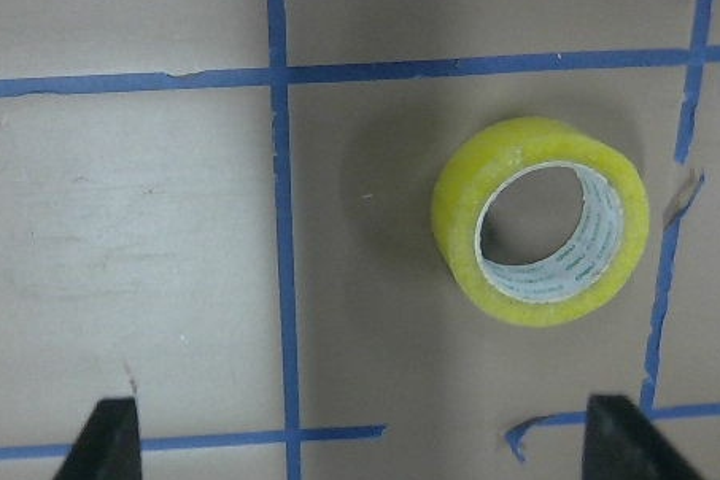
I'm curious how wide the roll at (557,288) is. Reply in plain English.
Answer: From the image, the width of the roll at (557,288) is estimated at 11.9 cm.
Estimate the camera's range to the roll at (557,288). Reply in plain English.
Answer: The distance from the camera to the roll at (557,288) is 42.7 cm.
